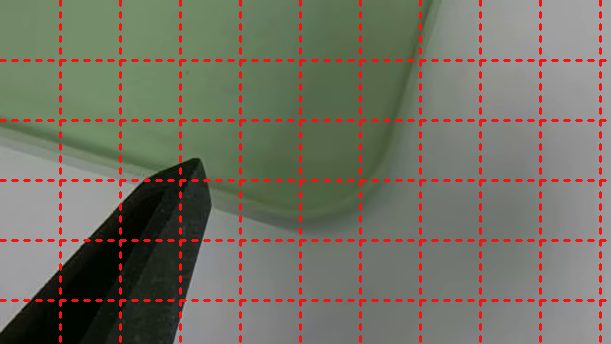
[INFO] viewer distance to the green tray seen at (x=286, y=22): 30.8cm
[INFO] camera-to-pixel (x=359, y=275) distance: 28.1cm
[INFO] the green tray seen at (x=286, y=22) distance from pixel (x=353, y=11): 2.6cm
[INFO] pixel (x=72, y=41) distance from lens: 32.5cm
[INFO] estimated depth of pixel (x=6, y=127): 32.2cm
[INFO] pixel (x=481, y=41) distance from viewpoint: 29.1cm
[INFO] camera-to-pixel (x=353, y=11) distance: 30.3cm
